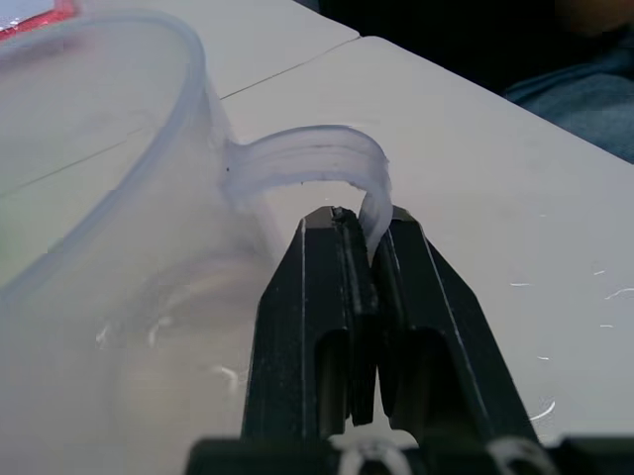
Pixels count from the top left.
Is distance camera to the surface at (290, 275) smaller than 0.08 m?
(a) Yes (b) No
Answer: a
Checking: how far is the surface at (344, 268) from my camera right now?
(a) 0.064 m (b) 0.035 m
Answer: a
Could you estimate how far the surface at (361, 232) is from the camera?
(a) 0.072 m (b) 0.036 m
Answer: a
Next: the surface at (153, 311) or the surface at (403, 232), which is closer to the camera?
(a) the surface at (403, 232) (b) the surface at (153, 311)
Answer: a
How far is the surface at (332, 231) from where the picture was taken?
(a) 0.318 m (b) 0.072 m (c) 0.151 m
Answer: b
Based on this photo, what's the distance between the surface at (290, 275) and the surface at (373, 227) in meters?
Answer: 0.018 m
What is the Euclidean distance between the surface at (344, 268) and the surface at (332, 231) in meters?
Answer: 0.010 m
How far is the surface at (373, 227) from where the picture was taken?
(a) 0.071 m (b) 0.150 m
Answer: a
